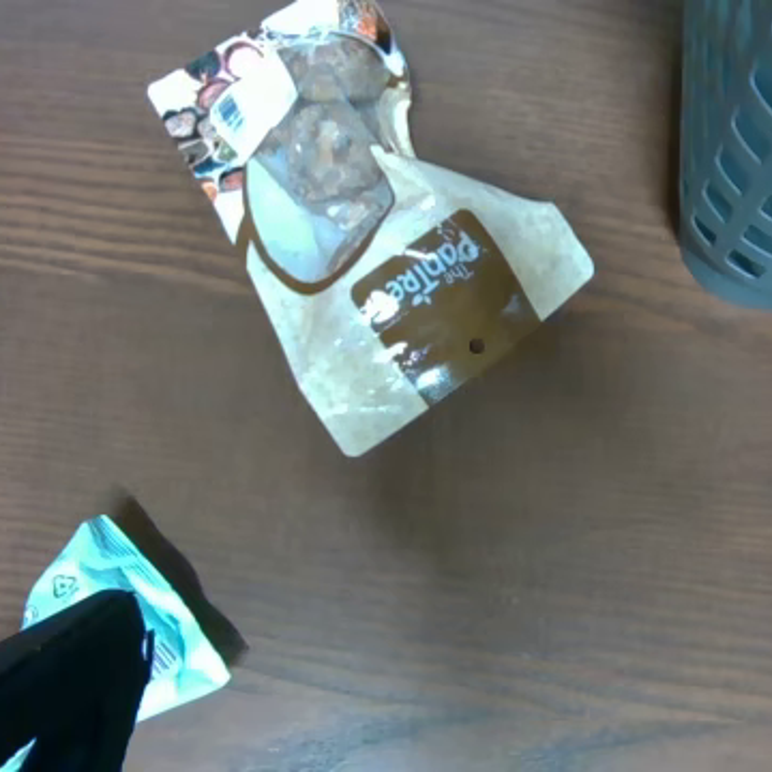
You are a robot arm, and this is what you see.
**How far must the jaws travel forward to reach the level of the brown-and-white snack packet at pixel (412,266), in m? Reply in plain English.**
The forward offset of the brown-and-white snack packet at pixel (412,266) from the gripper's fingertips along the tool axis is 0.236 m.

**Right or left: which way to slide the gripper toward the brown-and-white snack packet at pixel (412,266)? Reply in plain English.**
Compared with the jaws, the brown-and-white snack packet at pixel (412,266) is off to the left.

